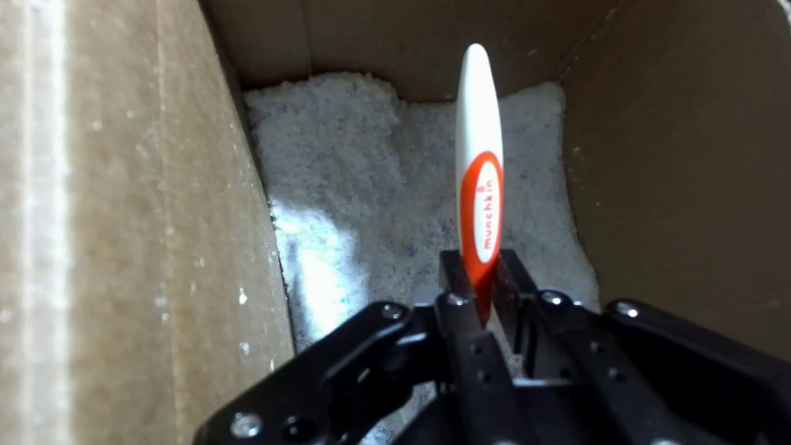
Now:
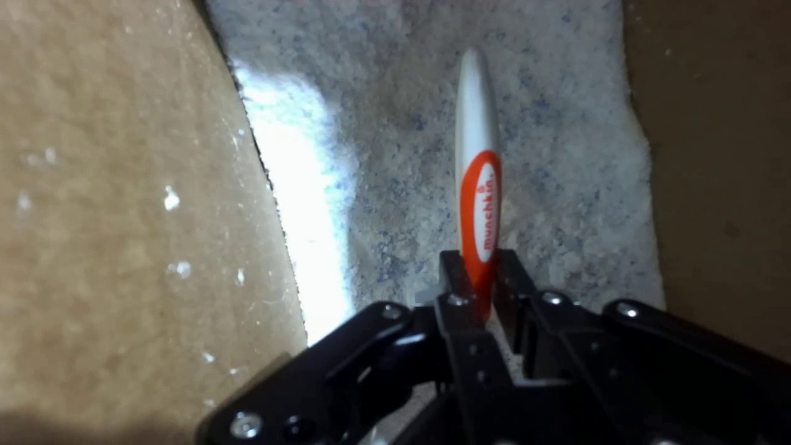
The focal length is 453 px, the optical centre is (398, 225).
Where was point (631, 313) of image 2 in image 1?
on the gripper
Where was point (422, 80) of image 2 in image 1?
[415, 217]
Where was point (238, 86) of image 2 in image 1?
[274, 219]
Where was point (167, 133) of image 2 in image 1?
[240, 251]
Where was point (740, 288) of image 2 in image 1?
hidden
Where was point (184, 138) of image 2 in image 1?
[247, 255]
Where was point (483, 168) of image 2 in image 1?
moved
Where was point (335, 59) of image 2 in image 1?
[348, 200]
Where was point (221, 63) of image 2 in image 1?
[265, 203]
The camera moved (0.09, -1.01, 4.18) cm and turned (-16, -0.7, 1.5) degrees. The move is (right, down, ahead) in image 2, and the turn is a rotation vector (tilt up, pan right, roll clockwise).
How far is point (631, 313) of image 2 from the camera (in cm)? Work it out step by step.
In image 1: it moves with the camera, so can't triangulate
Estimated depth ≈ 11.8 cm
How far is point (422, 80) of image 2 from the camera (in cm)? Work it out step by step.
In image 1: (415, 217)
Lens distortion: small
Corrected for the turn = (415, 217) rotated by (16, 0.7, -1.5) degrees = (420, 86)
Shift in y = 86 - 80 = 6 px, too small to triangulate
Estimated depth ≈ 20.0 cm
